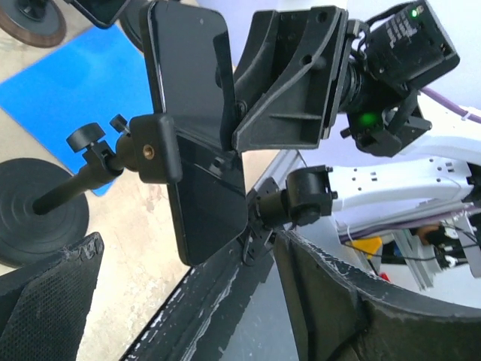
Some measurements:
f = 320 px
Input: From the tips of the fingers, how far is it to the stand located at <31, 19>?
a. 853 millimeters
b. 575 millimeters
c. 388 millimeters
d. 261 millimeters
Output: c.
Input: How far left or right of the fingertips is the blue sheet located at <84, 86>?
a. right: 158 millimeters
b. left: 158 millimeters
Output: b.
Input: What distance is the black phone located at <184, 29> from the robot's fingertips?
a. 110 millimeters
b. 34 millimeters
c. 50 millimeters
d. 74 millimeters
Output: a.
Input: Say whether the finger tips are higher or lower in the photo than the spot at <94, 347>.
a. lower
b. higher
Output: b.
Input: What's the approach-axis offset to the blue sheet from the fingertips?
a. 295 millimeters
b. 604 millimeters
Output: a.
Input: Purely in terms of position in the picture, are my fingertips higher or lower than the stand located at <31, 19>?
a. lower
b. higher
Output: a.
